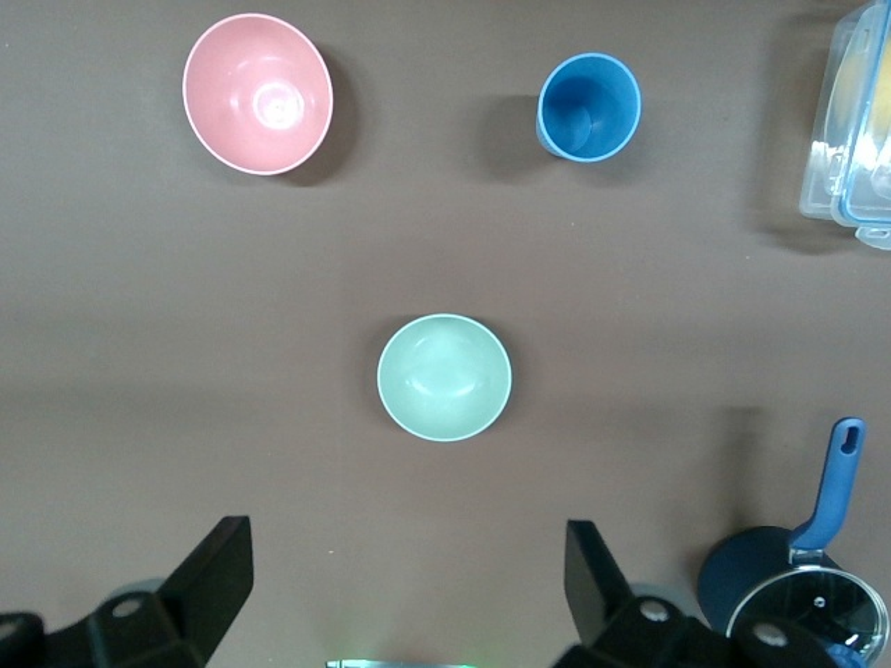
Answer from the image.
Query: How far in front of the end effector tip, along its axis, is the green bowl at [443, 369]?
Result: 42 cm
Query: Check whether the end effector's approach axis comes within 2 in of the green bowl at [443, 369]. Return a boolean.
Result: true
